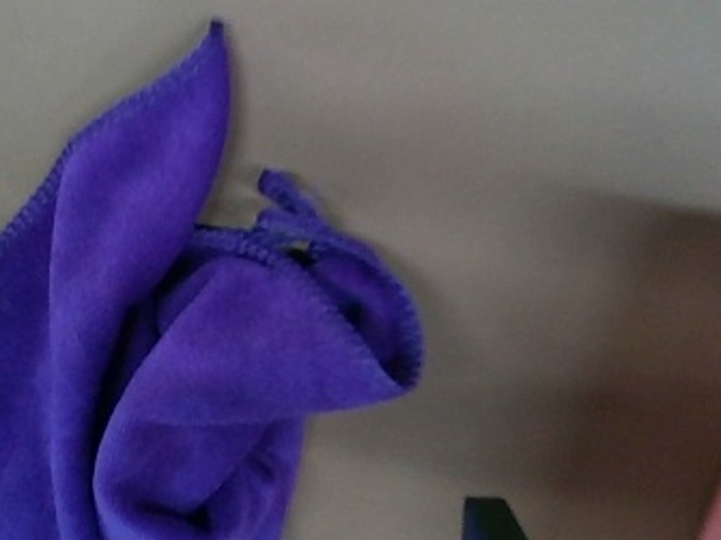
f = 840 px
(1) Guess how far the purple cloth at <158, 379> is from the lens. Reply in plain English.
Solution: The distance between the camera and the purple cloth at <158, 379> comes out to 23.9 cm.
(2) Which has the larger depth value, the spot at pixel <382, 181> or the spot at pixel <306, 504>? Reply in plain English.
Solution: Measured from the camera, the farther of the spot at pixel <382, 181> and the spot at pixel <306, 504> is the spot at pixel <306, 504>.
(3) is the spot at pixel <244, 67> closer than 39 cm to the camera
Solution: Yes.
